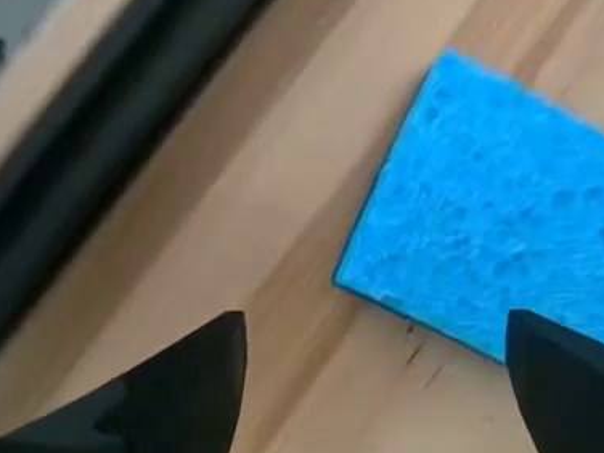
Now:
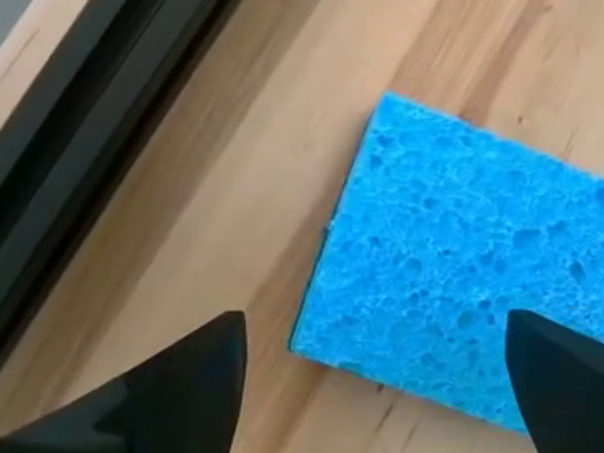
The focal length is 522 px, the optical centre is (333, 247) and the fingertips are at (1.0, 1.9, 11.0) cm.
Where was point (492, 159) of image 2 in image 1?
[540, 123]
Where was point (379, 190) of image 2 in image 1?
[432, 140]
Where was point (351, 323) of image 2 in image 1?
[396, 261]
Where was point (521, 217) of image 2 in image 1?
[560, 179]
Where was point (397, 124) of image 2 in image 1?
[454, 81]
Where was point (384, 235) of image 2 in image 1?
[434, 182]
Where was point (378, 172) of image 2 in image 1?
[432, 124]
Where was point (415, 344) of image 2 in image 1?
[453, 286]
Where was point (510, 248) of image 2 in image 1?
[547, 206]
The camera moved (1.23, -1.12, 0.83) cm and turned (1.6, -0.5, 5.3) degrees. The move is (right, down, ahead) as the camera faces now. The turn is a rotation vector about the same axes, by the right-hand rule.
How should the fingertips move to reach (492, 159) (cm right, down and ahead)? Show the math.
Same point in image 1: (540, 123)
Lens distortion: small
Corrected for the turn = (540, 123) rotated by (-1.6, 0.5, -5.3) degrees = (532, 119)
Parallax in x = 532 - 492 = 40 px
Pixels from centre = 532 - 333 = 199 px
Depth = (focal length · move right - pixels from centre · move ahead) / parallax = (522 · 1.23 - 199 · 0.83) / 40 = (642.06 - 165.17) / 40 = 476.89 / 40 = 11.9 cm
Right of the camera = (x - centre x) · depth / focal length = (492 - 333) · 11.9 / 522 = 3.6 cm
Down from the camera = (y - centre y) · depth / focal length = (159 - 247) · 11.9 / 522 = -2.0 cm
From the fingertips = (right, down, depth) - fingertips = (3.6, -2.0, 11.9) - (1.0, 1.9, 11.0) = (2.6, -3.9, 0.9) cm
Between the fingers? no
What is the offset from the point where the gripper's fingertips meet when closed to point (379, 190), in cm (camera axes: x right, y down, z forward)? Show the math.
Same point in image 1: (432, 140)
Lens distortion: small
Corrected for the turn = (432, 140) rotated by (-1.6, 0.5, -5.3) degrees = (427, 146)
Parallax in x = 427 - 379 = 48 px
Pixels from centre = 427 - 333 = 94 px
Depth = (focal length · move right - pixels from centre · move ahead) / parallax = (522 · 1.23 - 94 · 0.83) / 48 = (642.06 - 78.02) / 48 = 564.04 / 48 = 11.8 cm
Right of the camera = (x - centre x) · depth / focal length = (379 - 333) · 11.8 / 522 = 1.0 cm
Down from the camera = (y - centre y) · depth / focal length = (190 - 247) · 11.8 / 522 = -1.3 cm
From the fingertips = (right, down, depth) - fingertips = (1.0, -1.3, 11.8) - (1.0, 1.9, 11.0) = (0.0, -3.2, 0.8) cm
Between the fingers? no
